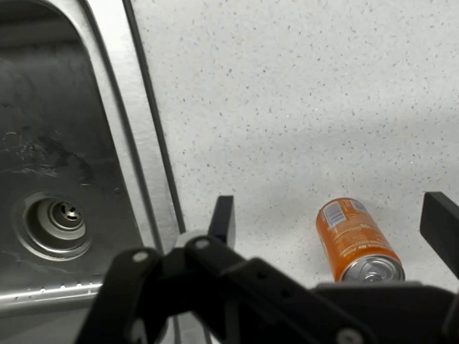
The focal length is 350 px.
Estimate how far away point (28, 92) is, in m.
0.426
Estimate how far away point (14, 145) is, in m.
0.455
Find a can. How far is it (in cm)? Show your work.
Location: (360, 254)
Edges: (325, 255), (382, 234)
Size in pixels = sqrt((382 - 325)^2 + (255 - 234)^2) = 61 px
Physical size ≈ 5.4 cm
Depth = focal length * physical size / size in pixels = 350 * 5.4 / 61 = 31.0 cm
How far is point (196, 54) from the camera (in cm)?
31.7
